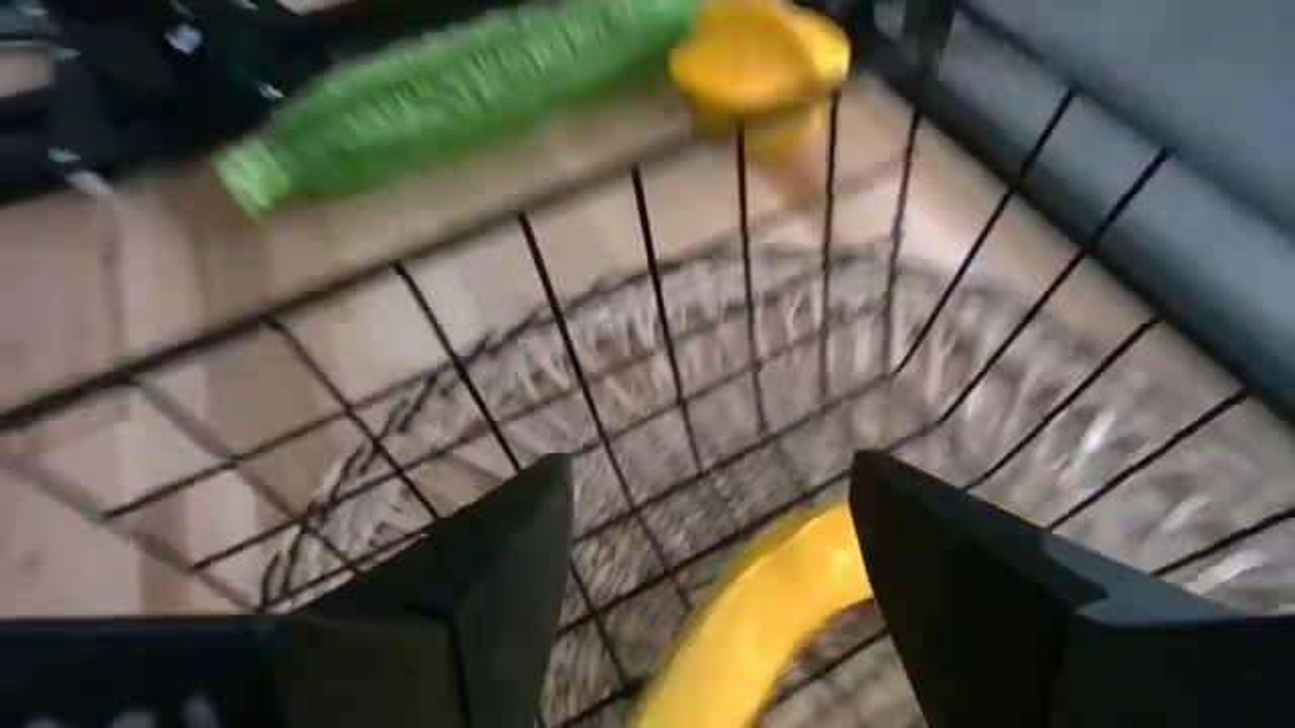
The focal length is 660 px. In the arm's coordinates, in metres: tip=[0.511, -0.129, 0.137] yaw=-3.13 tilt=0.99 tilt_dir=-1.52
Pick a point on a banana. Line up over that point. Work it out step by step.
Banana: at (759, 605)
Going straight down, the gripper lands at: (721, 608)
Offset right in the image ~ 0.011 m
Offset up in the image ~ 0.000 m
Image right, in the arm's axes = (cos(yaw), sin(yaw)) = (cos(-3.13), sin(-3.13)) = (-1.000, -0.012)
Image up, in the arm's axes = (-sin(yaw), cos(yaw)) = (0.012, -1.000)
Move = offset right * image right + offset up * image up = 0.011 * (-1.000, -0.012) + 0.000 * (0.012, -1.000) = (-0.011, 0.000) m
New position = tip + move = (0.511, -0.129) + (-0.011, 0.000) = (0.500, -0.129) m
Distance to move = sqrt((-0.011)**2 + 0.000**2) = 0.011 m
Lined up to begin with (within 0.02 m)? 0.011 < 0.02, so yes
